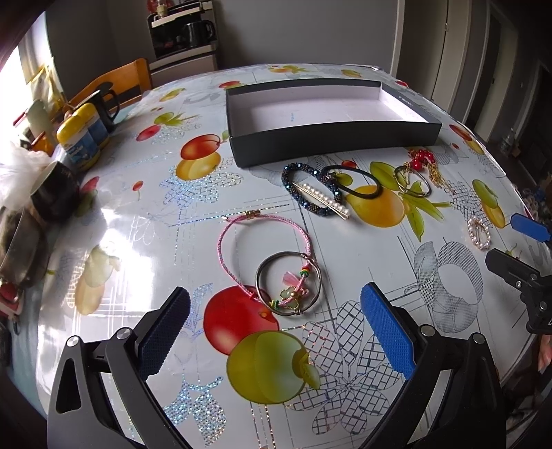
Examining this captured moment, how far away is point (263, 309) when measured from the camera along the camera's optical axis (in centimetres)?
14.0

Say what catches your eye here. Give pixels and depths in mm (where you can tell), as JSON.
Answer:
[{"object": "pink cord bracelet", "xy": [262, 252]}, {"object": "metal charm bangle", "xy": [290, 288]}, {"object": "black hair tie", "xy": [355, 185]}, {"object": "pearl hair clip", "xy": [317, 195], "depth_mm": 186}, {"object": "black mug", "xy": [105, 104]}, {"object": "empty black box", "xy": [331, 114], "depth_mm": 284}]

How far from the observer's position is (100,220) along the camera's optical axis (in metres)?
0.199

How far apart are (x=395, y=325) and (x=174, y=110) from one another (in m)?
0.484

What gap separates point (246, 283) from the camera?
5.99 inches

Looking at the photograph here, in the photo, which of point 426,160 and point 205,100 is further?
point 205,100

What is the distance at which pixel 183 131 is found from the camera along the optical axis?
293mm

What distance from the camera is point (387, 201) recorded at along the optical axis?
0.615 ft

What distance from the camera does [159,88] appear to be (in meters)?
0.475

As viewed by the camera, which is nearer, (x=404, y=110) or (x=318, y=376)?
(x=318, y=376)

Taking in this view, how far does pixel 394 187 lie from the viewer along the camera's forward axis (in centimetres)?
19.8

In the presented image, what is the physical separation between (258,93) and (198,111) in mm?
122

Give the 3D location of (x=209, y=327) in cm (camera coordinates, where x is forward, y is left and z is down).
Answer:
(13.4, 4.7, 7.0)

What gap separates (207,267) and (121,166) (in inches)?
9.74

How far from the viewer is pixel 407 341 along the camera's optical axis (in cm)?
6.0

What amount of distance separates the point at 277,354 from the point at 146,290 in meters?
0.118

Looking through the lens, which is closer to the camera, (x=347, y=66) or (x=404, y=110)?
(x=404, y=110)

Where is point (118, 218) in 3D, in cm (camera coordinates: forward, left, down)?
(19.8, 18.3, -1.1)
